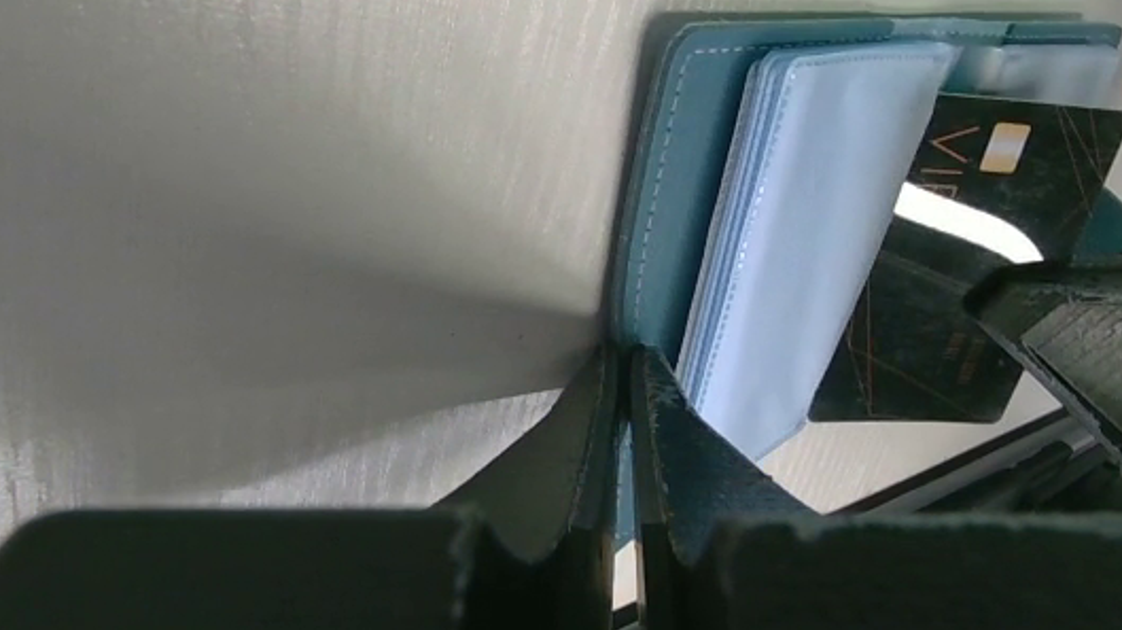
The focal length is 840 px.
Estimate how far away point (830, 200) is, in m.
0.15
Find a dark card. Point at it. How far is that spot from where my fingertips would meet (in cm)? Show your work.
Where the fingertips would meet: pixel (626, 361), depth ≈ 14.9 cm
Dark card: pixel (1006, 172), depth ≈ 18.3 cm
Forward = object depth - fingertip depth = 18.3 - 14.9 = 3.4 cm
Right of the fingertips ≈ 8.4 cm
Down from the fingertips ≈ -3.8 cm
Straight-line distance = sqrt(forward^2 + right^2 + down^2) = sqrt(3.4^2 + 8.4^2 + (-3.8)^2) = 9.8 cm
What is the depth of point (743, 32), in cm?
12.6
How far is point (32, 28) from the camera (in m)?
0.07
